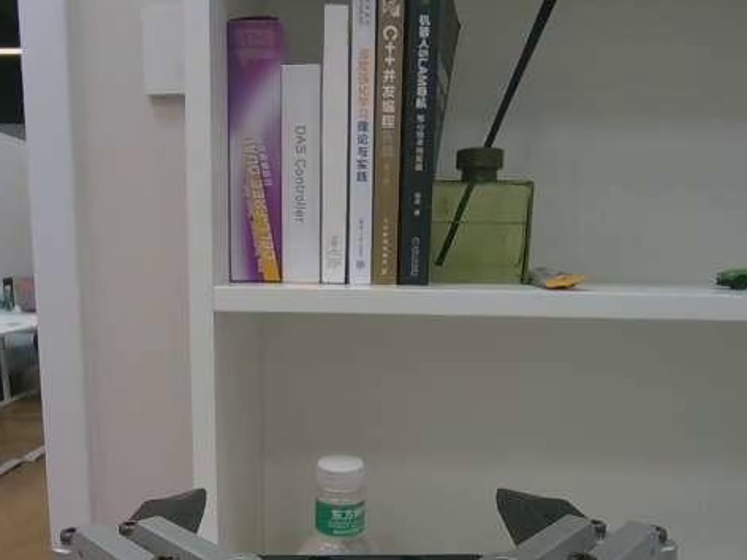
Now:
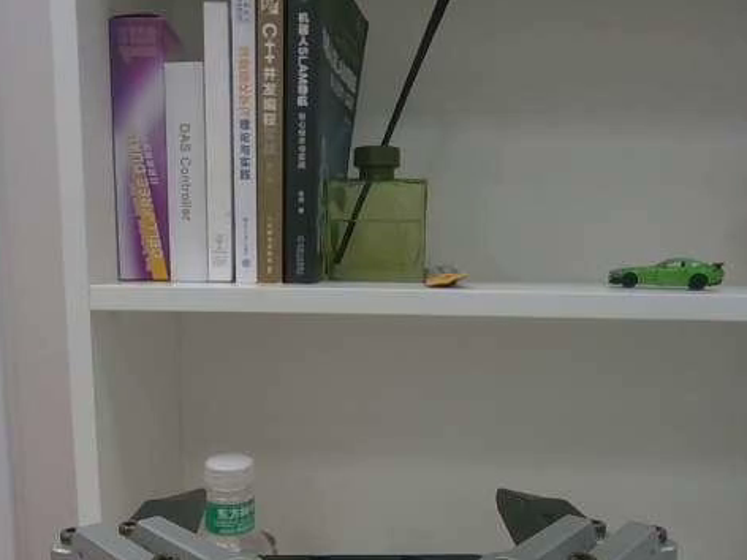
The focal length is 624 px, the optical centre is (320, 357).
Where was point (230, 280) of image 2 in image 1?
[343, 282]
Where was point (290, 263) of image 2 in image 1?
[405, 265]
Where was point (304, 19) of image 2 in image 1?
[425, 22]
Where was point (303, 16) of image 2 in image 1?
[424, 18]
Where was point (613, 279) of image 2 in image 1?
[723, 281]
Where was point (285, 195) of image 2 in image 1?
[401, 196]
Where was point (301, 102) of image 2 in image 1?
[420, 103]
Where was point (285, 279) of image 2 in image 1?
[399, 280]
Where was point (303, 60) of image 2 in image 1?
[422, 63]
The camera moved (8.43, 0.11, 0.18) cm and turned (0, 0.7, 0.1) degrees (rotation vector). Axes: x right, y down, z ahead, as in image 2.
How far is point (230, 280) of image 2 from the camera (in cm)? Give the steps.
Match in image 1: (343, 282)
Lens distortion: small
Without the rotation = (343, 282) rotated by (0, -0.7, -0.1) degrees = (335, 282)
Shift in x = 335 - 230 = 105 px
Pixels from centre = 335 - 320 = 15 px
Depth = (focal length * move right - pixels from centre * move ahead) / shift = (624 * 8.43 - 15 * 0.18) / 105 = (5260.32 - 2.7) / 105 = 5257.62 / 105 = 50.1 cm
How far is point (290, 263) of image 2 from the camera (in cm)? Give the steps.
Match in image 1: (405, 265)
Lens distortion: small
Without the rotation = (405, 265) rotated by (0, -0.7, -0.1) degrees = (397, 265)
Shift in x = 397 - 290 = 107 px
Pixels from centre = 397 - 320 = 77 px
Depth = (focal length * move right - pixels from centre * move ahead) / shift = (624 * 8.43 - 77 * 0.18) / 107 = (5260.32 - 13.86) / 107 = 5246.46 / 107 = 49.0 cm
